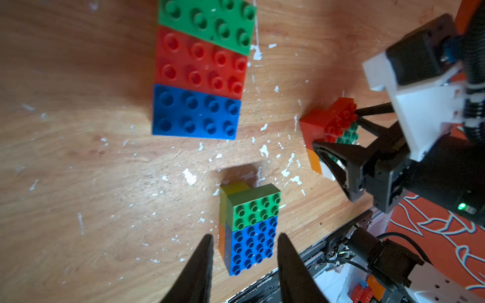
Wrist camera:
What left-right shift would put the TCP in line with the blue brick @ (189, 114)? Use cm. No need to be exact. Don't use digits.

left by four centimetres

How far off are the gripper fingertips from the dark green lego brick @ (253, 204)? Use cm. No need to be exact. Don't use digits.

nine centimetres

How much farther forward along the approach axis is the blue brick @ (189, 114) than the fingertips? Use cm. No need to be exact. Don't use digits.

six centimetres

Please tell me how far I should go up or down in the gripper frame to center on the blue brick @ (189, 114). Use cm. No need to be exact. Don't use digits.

up by five centimetres

